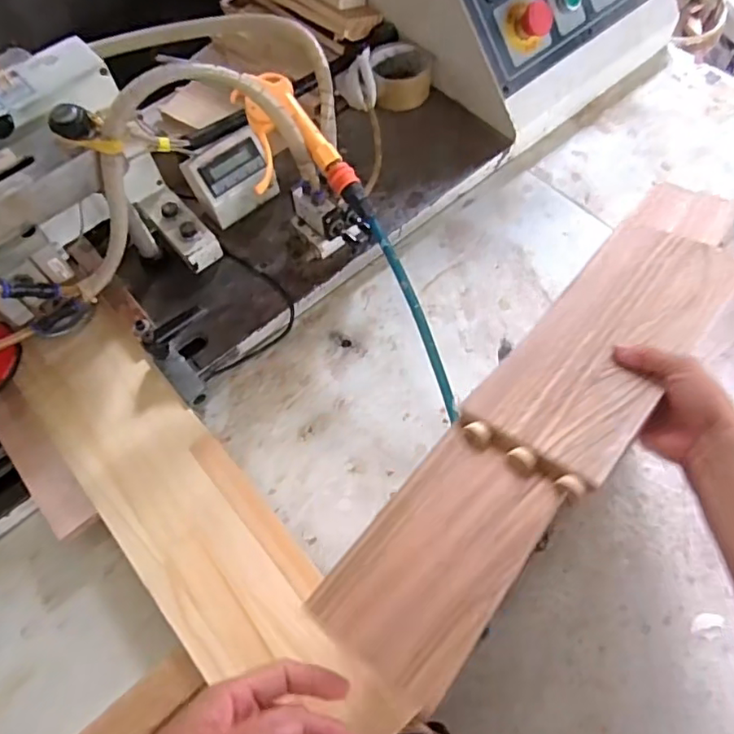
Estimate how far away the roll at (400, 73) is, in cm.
75.6
